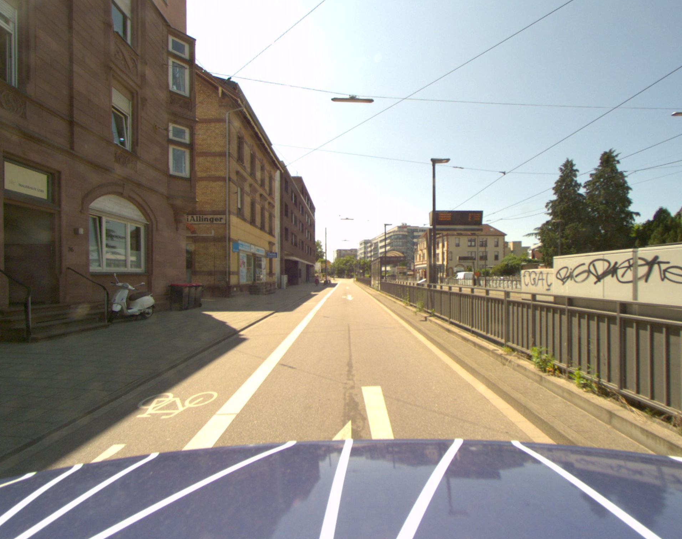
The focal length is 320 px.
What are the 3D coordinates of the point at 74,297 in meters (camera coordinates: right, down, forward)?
(-7.00, 0.74, 8.70)

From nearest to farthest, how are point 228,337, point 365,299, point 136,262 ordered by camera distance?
point 228,337 → point 136,262 → point 365,299

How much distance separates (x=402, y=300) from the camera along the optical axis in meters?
14.2

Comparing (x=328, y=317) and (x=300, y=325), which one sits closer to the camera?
(x=300, y=325)

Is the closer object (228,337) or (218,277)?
(228,337)

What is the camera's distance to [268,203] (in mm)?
30588

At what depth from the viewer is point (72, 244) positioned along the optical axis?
8705mm

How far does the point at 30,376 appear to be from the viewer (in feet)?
17.0

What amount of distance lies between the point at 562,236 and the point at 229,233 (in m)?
39.0

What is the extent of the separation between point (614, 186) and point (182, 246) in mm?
47764

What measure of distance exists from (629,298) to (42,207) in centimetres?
1120

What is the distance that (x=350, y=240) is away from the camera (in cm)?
6673

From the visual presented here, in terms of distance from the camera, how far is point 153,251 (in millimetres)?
12252

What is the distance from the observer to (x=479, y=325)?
6.02 m

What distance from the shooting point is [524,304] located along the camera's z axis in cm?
438

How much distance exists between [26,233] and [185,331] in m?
4.41

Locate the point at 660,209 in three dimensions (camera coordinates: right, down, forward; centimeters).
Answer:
(3604, -669, 3568)

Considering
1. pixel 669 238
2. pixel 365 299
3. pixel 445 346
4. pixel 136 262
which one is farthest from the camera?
pixel 669 238

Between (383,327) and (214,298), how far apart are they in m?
14.1

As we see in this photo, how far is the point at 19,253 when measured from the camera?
827cm

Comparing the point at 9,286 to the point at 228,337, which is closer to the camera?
the point at 9,286

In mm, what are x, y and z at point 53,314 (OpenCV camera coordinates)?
(-6915, 1102, 7995)

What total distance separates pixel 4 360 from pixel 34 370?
1.07 m
